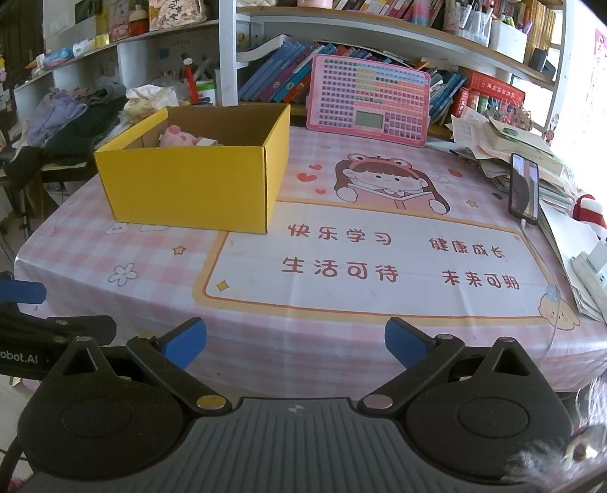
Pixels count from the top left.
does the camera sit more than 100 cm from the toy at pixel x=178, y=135 No
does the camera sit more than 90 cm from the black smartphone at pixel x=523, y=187 No
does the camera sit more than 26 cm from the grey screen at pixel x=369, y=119 Yes
